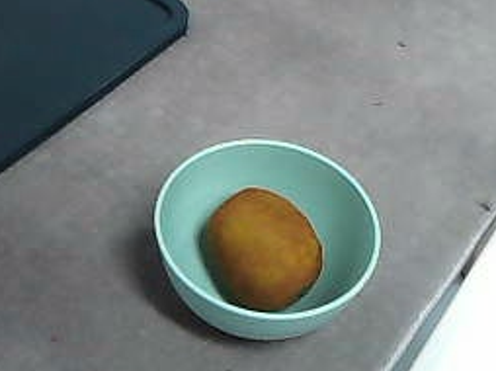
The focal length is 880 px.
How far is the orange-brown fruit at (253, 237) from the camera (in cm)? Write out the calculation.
True span ≈ 6.7 cm
Edge pixels: (228, 200), (295, 301)
Span in the image = √((295 − 228)² + (301 − 200)²) = 121 px
Depth = focal length × true span ÷ span in the image = 880 × 6.7 ÷ 121 = 48.7 cm
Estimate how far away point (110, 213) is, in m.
0.521
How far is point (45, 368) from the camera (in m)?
0.447
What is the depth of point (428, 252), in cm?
53.5
